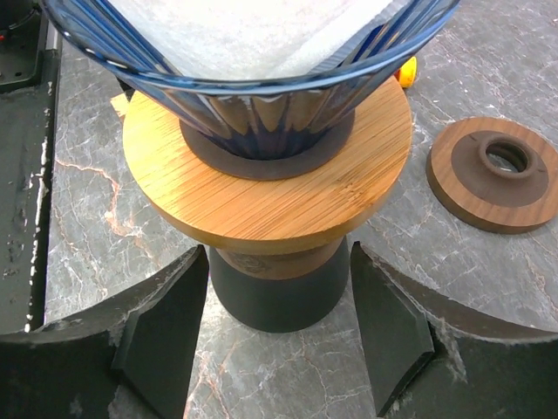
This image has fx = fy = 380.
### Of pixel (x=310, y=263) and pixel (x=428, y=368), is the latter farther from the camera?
Nope

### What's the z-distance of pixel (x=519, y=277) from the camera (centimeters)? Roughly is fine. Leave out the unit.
25

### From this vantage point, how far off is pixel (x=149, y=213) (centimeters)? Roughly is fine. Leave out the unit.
28

